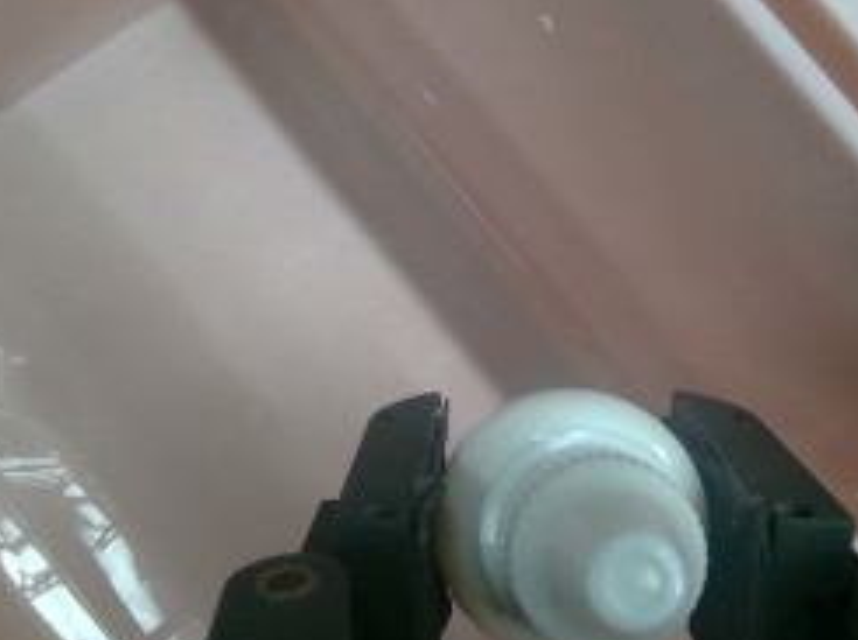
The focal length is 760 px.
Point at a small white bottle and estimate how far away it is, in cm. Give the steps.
Location: (576, 526)
Opposite edges: (443, 526), (705, 526)
Span in the image = 705 − 443 = 262 px
True span ≈ 2.8 cm
Distance = focal length × true span ÷ span in the image = 760 × 2.8 ÷ 262 = 8.1 cm
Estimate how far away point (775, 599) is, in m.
0.076
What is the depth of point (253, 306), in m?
0.195
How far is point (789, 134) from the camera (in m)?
0.086
